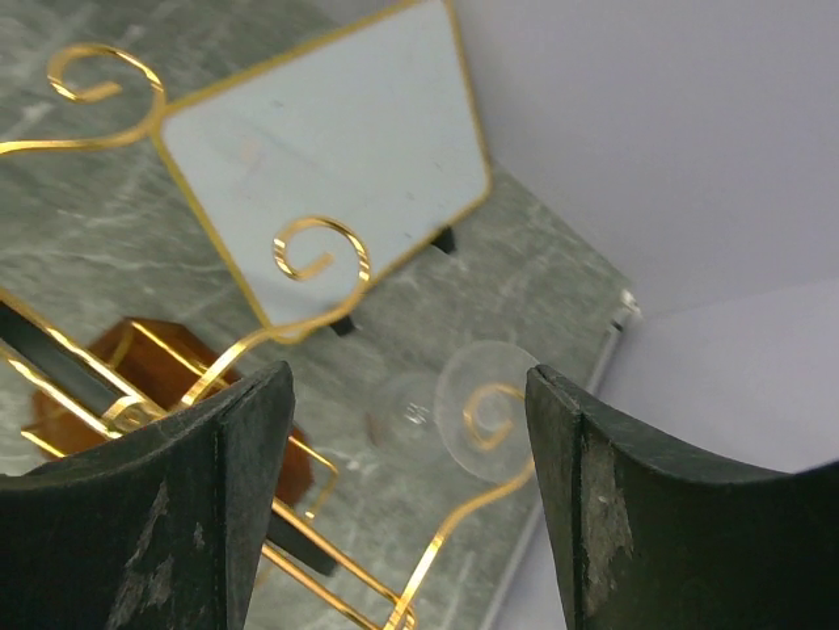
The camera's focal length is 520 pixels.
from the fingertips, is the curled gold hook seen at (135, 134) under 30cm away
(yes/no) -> no
